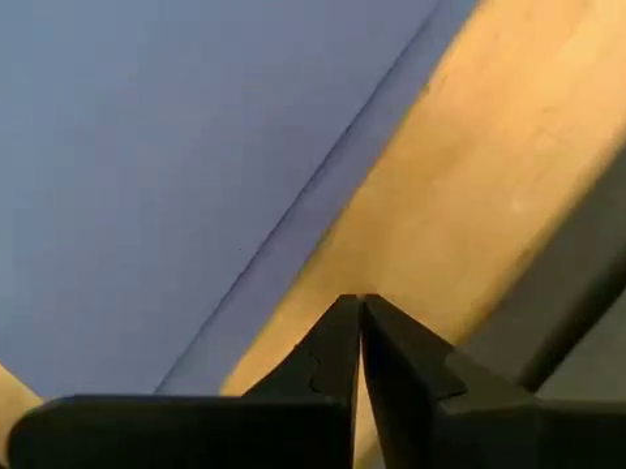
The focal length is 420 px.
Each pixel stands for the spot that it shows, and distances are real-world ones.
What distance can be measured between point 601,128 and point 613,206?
0.018 meters

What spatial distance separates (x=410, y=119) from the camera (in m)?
0.098

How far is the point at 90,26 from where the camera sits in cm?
10.2

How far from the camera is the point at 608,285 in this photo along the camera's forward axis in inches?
3.93

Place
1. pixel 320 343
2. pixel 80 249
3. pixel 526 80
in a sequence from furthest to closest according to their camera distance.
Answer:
pixel 80 249, pixel 526 80, pixel 320 343

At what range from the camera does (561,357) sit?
0.344 ft

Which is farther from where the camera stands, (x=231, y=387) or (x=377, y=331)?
(x=231, y=387)

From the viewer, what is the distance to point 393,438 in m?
0.072

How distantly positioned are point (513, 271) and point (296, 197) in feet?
0.183

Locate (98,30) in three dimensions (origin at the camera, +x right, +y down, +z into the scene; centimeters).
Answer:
(-5.3, -5.0, 10.3)

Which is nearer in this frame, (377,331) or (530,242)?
(377,331)

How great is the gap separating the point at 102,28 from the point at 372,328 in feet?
0.314

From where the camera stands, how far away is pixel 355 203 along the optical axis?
105mm

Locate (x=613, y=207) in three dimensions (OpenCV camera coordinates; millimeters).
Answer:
(68, -6, 96)

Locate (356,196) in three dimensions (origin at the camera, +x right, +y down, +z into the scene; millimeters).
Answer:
(11, -9, 104)

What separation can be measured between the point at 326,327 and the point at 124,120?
2.94 inches

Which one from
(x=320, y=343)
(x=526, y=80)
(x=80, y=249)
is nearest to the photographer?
(x=320, y=343)

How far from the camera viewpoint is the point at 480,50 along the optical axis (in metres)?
0.093

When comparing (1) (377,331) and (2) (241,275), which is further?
(2) (241,275)

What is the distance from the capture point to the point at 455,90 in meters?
0.096

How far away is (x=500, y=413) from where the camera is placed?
3.8 cm

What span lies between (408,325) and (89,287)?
3.64 inches
